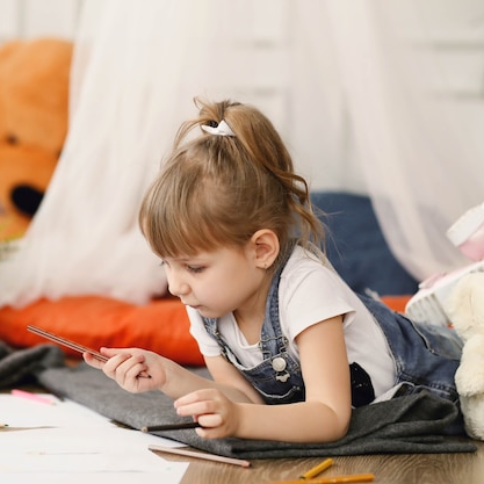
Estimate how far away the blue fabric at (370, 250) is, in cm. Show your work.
Endpoints: (327, 192), (387, 295)
True size ≈ 29.7 cm
Size in the image = √((387 - 327)² + (295 - 192)²) = 119 px
Focal length ≈ 960 px
Distance = focal length × true size / size in the image = 960 × 29.7 / 119 = 239.6 cm
